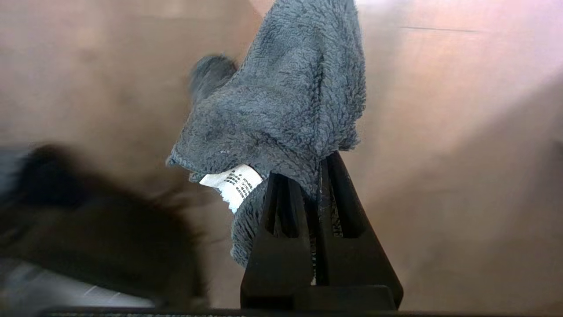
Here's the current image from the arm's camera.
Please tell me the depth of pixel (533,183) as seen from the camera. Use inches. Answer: 21.8 in
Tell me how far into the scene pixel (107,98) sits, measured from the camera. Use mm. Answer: 406 mm
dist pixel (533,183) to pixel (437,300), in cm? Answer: 36.0 cm
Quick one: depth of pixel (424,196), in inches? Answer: 21.5 in
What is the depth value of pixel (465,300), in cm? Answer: 70.3 cm
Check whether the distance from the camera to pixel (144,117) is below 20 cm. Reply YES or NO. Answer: NO
